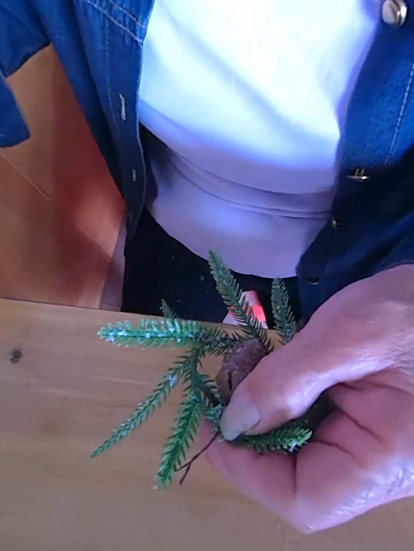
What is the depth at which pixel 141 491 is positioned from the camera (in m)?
0.199

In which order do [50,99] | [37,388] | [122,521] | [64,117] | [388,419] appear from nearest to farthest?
[388,419] → [122,521] → [37,388] → [50,99] → [64,117]

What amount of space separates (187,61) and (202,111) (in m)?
0.029

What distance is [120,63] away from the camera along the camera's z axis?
0.197 metres

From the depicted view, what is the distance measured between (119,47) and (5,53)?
156 millimetres

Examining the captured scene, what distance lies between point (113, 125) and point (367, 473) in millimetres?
281

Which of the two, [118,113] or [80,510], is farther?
[118,113]

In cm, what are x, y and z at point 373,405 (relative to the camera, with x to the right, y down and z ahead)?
(5.6, 4.4, 10.3)

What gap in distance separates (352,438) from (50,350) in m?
0.207

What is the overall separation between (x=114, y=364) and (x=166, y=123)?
178 millimetres

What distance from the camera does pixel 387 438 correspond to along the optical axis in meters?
0.096

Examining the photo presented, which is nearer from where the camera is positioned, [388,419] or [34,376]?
[388,419]

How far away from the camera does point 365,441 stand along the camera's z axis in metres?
0.099

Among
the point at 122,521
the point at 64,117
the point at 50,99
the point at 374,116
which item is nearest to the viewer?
the point at 374,116

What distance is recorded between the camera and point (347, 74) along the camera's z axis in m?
0.166

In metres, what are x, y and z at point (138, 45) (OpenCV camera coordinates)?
(-0.041, -0.137, 0.180)

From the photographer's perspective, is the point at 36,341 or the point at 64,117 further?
the point at 64,117

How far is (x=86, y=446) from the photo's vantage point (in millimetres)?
210

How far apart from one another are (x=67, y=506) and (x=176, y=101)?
0.279 metres

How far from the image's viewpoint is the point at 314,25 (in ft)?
0.525

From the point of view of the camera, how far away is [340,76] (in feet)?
0.551

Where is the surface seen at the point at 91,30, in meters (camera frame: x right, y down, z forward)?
(-0.073, -0.155, 0.192)

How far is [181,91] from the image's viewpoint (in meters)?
0.197
